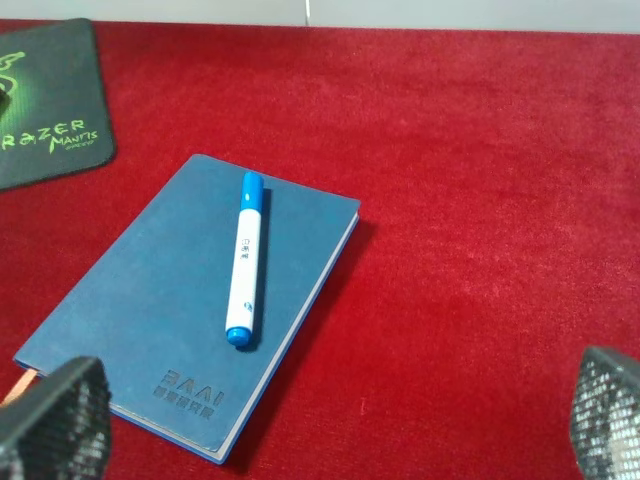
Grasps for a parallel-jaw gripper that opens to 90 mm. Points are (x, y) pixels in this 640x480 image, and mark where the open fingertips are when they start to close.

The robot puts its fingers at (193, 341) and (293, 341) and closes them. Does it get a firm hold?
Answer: No

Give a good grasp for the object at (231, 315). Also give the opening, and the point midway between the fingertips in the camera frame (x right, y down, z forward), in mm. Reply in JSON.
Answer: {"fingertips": [[223, 256], [275, 254]], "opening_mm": 38, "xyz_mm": [-48, 8, 427]}

